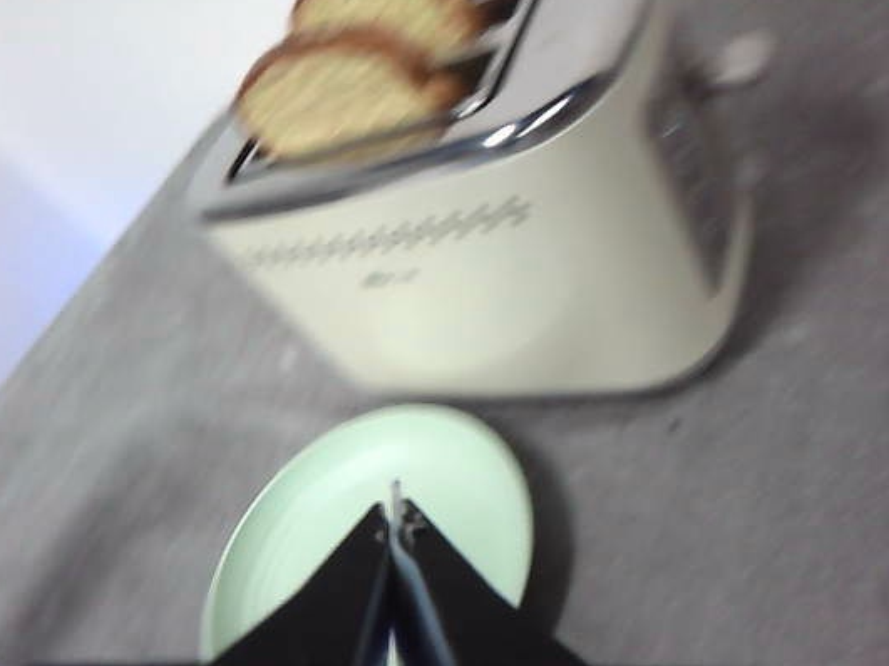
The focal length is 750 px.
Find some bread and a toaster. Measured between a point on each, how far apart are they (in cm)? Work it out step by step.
Bread: pixel (320, 92), depth ~ 32.8 cm
Toaster: pixel (554, 248), depth ~ 31.4 cm
Difference in the image plane ~ 12.1 cm
Depth difference = 32.8 - 31.4 = 1.4 cm
Total distance = sqrt(difference in the image plane**2 + depth difference**2) = sqrt(12.1**2 + 1.4**2) = 12.2 cm
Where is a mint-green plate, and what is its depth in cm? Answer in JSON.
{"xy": [454, 466], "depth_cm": 42.3}
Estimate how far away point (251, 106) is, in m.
0.35
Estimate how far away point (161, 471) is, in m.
0.60
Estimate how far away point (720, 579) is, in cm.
31.9
